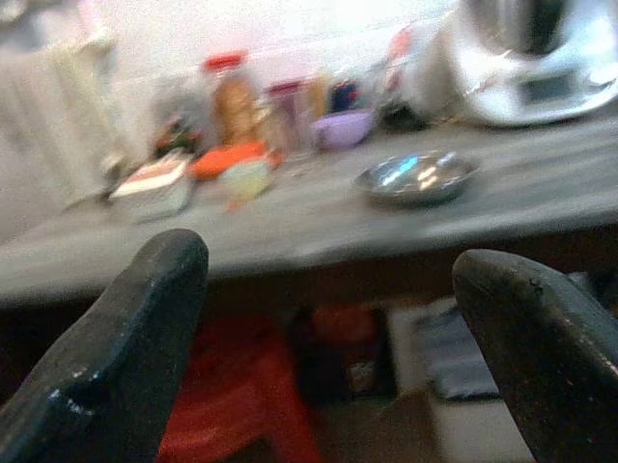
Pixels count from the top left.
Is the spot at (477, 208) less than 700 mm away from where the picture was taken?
Yes.
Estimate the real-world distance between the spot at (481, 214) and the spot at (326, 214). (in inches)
They're about 7.9 in apart.
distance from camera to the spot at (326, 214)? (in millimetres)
That's 546 mm.
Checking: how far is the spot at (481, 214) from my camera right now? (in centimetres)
The depth is 44.8 cm.
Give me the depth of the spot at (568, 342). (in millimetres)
It's 62 mm away.
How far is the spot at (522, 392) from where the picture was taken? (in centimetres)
I'd estimate 7.5 cm.
